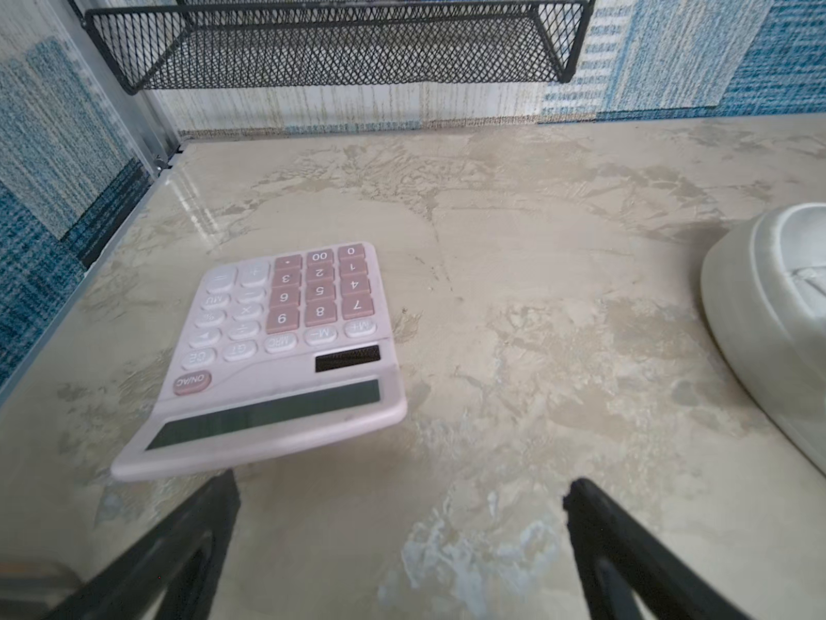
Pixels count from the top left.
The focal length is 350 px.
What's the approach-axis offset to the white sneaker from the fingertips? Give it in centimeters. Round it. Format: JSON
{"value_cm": 9}
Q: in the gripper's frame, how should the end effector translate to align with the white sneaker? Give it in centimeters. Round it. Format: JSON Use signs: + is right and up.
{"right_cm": 20, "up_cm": 2}
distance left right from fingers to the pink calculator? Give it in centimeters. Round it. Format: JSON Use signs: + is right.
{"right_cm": -6}
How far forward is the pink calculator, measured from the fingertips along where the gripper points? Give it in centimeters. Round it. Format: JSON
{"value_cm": 7}
